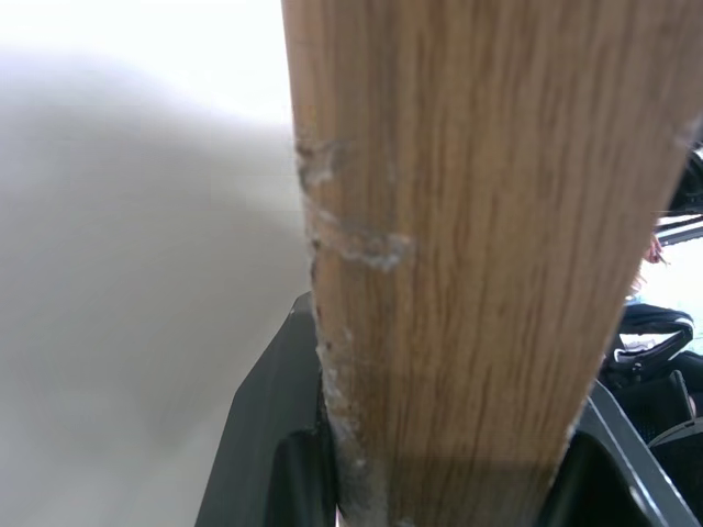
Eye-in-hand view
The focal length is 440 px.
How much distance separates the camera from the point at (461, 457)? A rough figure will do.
That's 6cm.
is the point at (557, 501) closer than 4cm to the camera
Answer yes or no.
No
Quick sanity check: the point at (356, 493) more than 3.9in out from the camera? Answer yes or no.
No
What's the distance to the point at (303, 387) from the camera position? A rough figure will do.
Approximately 6cm.
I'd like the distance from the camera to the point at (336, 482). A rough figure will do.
It's 6cm away.
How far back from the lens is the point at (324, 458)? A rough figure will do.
Close to 6cm.
